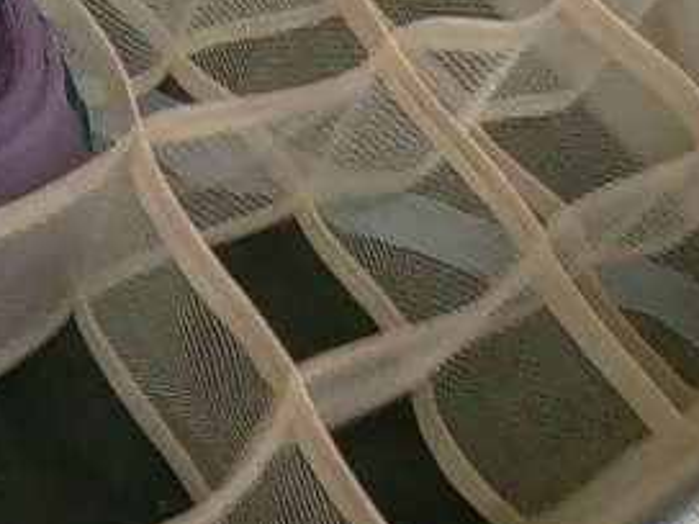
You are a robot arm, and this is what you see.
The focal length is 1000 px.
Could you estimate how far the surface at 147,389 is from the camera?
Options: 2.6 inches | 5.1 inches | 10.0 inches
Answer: 10.0 inches
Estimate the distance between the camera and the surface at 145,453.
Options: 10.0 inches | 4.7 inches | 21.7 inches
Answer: 10.0 inches
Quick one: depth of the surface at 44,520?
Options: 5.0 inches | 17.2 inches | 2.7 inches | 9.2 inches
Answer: 9.2 inches
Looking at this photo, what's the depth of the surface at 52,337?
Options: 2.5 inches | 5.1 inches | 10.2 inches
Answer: 10.2 inches
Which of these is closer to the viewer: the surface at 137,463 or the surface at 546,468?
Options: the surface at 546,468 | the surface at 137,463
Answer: the surface at 137,463
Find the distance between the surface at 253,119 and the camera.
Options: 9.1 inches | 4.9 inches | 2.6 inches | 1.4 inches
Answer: 9.1 inches
